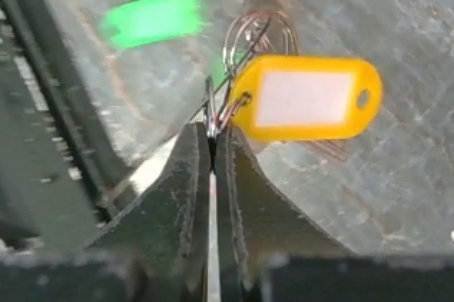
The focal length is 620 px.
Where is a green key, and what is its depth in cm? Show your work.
Location: (159, 17)
Endpoints: (101, 30), (200, 10)
Apparent size = sqrt((200 - 101)**2 + (30 - 10)**2) = 101 px
True size ~ 5.3 cm
Depth = focal length * true size / apparent size = 620 * 5.3 / 101 = 32.5 cm
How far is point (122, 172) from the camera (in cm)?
33.9
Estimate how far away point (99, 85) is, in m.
0.330
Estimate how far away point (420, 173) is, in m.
0.314
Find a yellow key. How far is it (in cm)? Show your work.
Location: (311, 100)
Endpoints: (305, 56), (305, 140)
Apparent size = 140 - 56 = 84 px
True size ~ 2.2 cm
Depth = focal length * true size / apparent size = 620 * 2.2 / 84 = 16.2 cm
